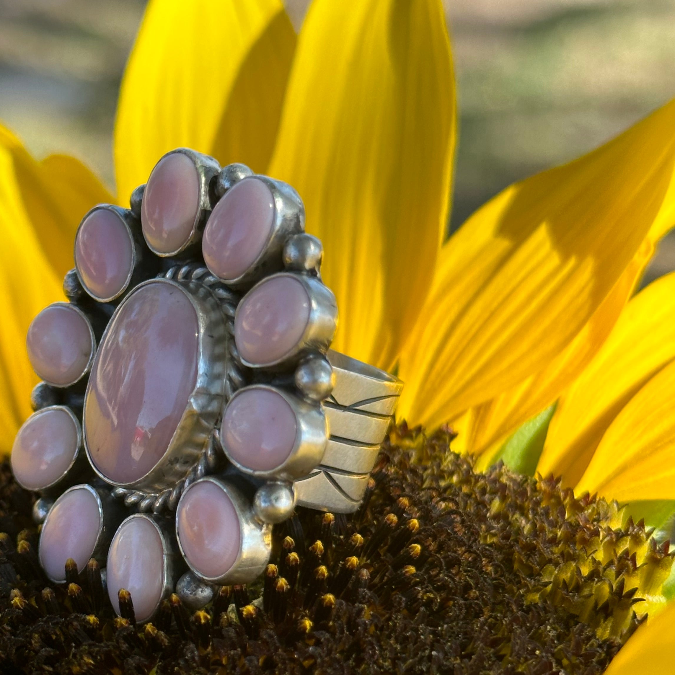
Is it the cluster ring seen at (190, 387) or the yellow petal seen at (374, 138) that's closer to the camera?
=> The cluster ring is in front.
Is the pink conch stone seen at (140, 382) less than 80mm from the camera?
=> no
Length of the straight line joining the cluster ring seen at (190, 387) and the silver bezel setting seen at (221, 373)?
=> Approximately 3mm.
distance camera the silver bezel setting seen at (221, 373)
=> Depth: 170mm.
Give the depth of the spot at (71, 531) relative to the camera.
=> Approximately 173mm.
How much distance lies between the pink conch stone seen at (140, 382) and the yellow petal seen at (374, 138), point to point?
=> Around 41mm.
